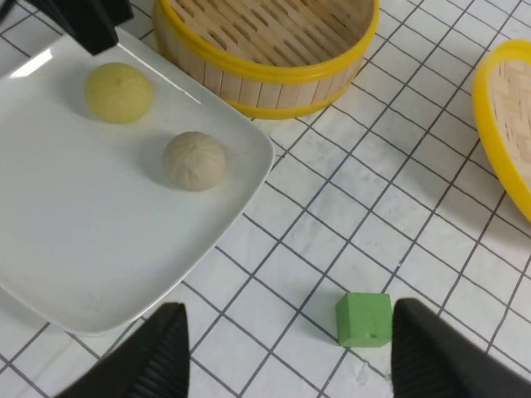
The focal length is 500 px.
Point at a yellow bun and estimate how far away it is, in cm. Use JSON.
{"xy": [119, 89], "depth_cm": 42.8}
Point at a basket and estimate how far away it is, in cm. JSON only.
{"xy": [271, 51], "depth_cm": 49.8}
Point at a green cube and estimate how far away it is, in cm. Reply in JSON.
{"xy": [362, 308], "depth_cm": 37.8}
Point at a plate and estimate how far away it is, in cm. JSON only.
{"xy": [38, 183], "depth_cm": 41.6}
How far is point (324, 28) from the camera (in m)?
0.524
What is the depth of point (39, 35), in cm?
49.3
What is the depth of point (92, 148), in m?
0.440
